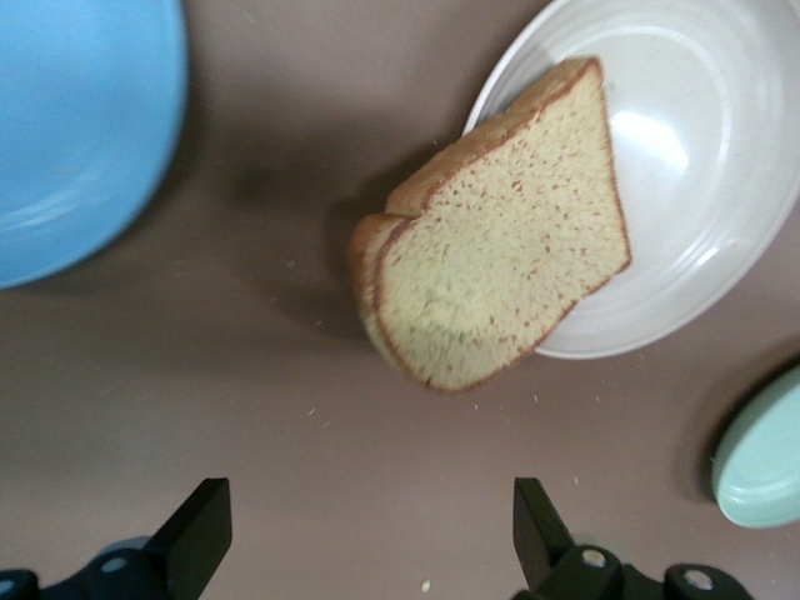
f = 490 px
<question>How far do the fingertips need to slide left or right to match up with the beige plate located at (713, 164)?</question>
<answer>Right: 17.4 cm</answer>
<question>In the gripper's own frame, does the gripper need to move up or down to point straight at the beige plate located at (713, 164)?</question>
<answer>Up</answer>
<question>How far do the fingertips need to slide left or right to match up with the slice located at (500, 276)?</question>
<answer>Right: 5.4 cm</answer>
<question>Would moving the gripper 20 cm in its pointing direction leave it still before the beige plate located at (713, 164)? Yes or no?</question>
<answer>No</answer>
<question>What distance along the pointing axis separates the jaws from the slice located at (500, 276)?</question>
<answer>Roughly 6.1 cm</answer>
